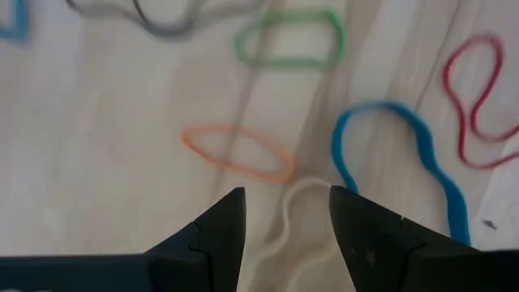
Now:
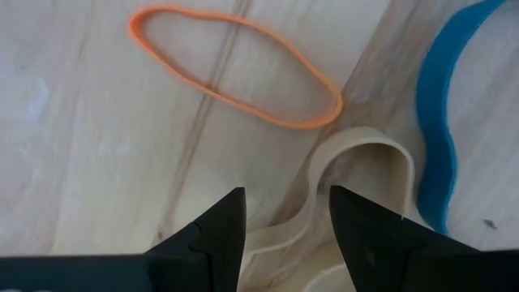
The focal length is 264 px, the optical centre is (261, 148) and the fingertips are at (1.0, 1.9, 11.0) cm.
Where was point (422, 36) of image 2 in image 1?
[327, 127]
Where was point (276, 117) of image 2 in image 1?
[258, 174]
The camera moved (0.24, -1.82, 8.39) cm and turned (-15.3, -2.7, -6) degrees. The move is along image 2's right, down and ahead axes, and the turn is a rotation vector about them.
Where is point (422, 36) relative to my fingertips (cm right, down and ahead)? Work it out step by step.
Match in image 1: (327, 127)
Lens distortion: small
Corrected for the turn = (327, 127) rotated by (15.3, 2.7, 6) degrees = (350, 60)
Parallax in x = 350 - 422 = -72 px
Pixels from centre = 350 - 261 = 89 px
Depth = (focal length * move right - pixels from centre * move ahead) / parallax = (264 * 0.24 - 89 * 8.39) / (-72) = (63.36 - 746.71) / (-72) = -683.35 / (-72) = 9.5 cm
Right of the camera = (x - centre x) * depth / focal length = (422 - 261) * 9.5 / 264 = 5.8 cm
Down from the camera = (y - centre y) * depth / focal length = (36 - 148) * 9.5 / 264 = -4.0 cm
Offset = (right, down, depth) - fingertips = (5.8, -4.0, 9.5) - (1.0, 1.9, 11.0) = (4.8, -5.9, -1.5) cm
Would closing now pinch that exact spot? no
